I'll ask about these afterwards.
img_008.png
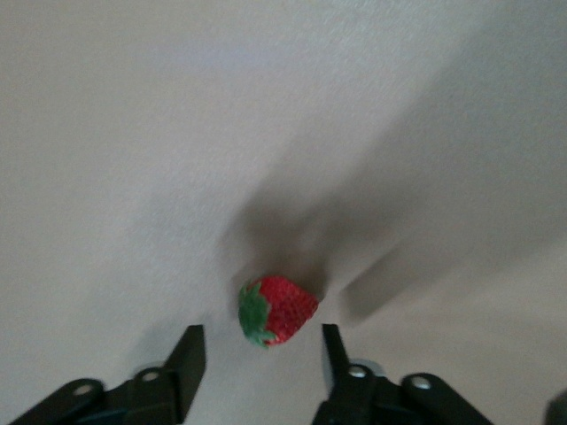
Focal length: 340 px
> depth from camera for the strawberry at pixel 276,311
14.7 centimetres
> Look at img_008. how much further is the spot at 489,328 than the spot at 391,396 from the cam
5.6 centimetres
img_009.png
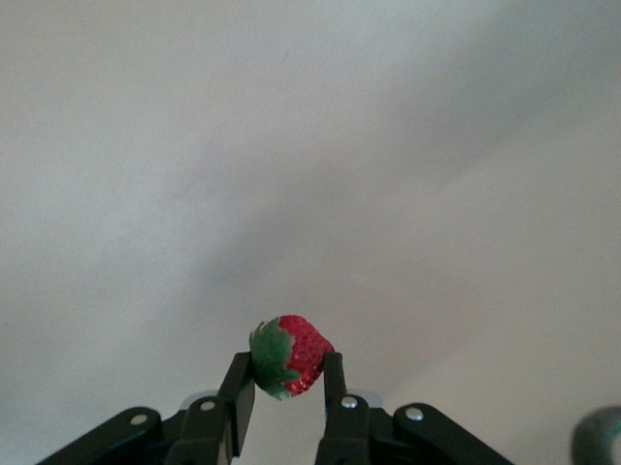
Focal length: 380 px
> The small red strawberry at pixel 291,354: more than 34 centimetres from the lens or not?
No
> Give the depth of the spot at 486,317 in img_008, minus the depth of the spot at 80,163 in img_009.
-12.3 centimetres
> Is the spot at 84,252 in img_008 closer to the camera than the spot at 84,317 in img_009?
Yes
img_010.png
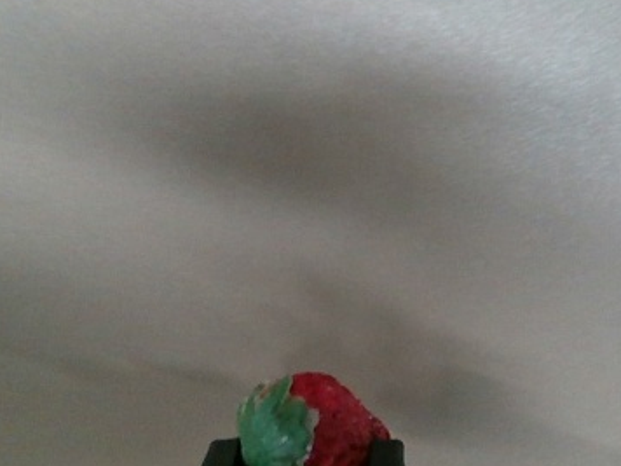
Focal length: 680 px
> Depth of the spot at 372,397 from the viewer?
20.2 centimetres
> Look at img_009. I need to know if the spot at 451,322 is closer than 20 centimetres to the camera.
No
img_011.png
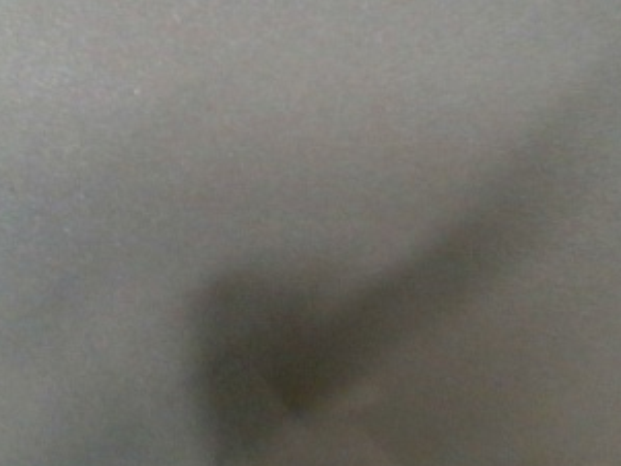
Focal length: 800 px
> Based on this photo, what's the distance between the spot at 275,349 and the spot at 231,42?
5.9 centimetres
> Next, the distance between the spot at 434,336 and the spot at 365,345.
1.3 centimetres
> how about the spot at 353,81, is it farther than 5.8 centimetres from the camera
Yes
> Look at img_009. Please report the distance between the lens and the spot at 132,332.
34.5 centimetres
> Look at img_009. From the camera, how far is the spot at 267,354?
14.6 centimetres
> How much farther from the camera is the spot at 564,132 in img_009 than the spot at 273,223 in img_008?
10.2 centimetres
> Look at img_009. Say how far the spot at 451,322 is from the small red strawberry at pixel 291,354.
22.8 centimetres
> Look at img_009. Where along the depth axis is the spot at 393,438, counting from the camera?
10.6 centimetres
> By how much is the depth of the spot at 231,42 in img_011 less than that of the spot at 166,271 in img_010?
6.4 centimetres
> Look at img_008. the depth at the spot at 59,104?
15.6 centimetres
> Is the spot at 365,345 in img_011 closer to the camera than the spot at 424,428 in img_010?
Yes
